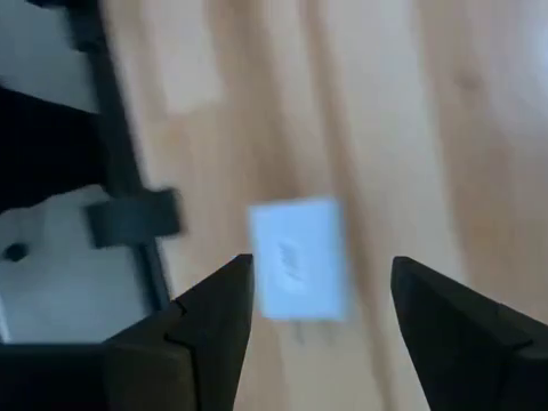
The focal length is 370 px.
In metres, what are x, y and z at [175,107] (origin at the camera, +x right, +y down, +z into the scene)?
(-0.047, -0.046, 0.177)

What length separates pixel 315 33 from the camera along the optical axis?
15.1 cm

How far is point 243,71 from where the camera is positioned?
6.44 inches

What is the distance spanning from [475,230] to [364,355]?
0.07m

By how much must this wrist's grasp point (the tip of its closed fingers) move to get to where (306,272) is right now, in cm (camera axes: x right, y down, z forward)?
(-0.2, 0.7, 3.4)

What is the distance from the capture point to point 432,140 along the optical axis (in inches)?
5.56

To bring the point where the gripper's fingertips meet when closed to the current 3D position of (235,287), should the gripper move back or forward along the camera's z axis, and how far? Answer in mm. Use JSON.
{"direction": "back", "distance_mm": 26}

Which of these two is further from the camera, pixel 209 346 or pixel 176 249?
pixel 176 249

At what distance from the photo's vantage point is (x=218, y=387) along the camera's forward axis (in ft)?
0.24

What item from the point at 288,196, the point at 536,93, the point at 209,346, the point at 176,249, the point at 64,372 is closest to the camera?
the point at 64,372

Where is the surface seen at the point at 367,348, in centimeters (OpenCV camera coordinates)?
(4.1, 6.3, 16.1)

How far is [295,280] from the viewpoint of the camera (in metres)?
0.14

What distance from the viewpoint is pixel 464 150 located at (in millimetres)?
138

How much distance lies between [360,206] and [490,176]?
0.05 meters

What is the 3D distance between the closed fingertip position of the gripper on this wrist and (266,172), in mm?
69

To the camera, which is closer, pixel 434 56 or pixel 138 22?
pixel 434 56

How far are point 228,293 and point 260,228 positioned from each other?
0.07 metres

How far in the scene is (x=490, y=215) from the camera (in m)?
0.14

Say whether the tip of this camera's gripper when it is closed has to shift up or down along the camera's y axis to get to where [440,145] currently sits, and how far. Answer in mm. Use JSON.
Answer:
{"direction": "up", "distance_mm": 42}

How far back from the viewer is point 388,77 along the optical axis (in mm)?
144

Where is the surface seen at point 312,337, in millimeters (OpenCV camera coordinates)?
(18, 60, 169)

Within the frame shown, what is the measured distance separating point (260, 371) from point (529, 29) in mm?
181

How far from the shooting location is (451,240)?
143mm

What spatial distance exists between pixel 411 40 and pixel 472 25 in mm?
21

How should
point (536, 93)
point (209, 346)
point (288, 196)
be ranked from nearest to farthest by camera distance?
1. point (209, 346)
2. point (536, 93)
3. point (288, 196)
